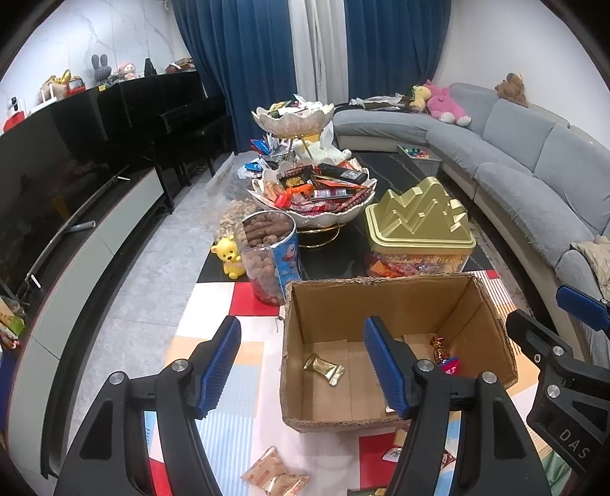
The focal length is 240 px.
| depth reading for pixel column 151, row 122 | 1111 mm. |
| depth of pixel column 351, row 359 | 321 mm. |
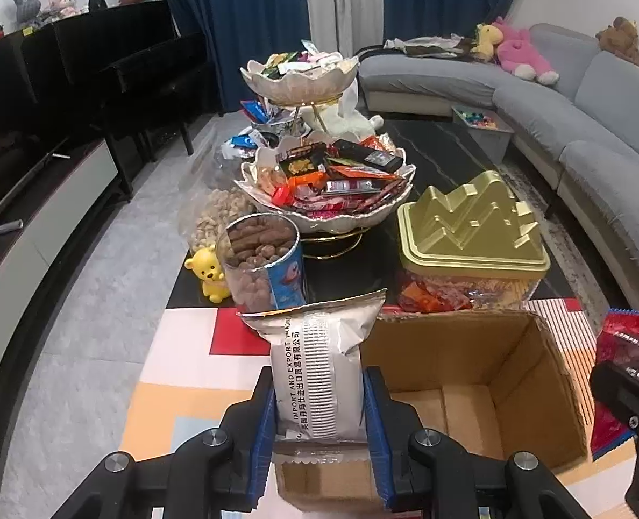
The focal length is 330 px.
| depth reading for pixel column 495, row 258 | 369 mm. |
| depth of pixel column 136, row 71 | 1273 mm. |
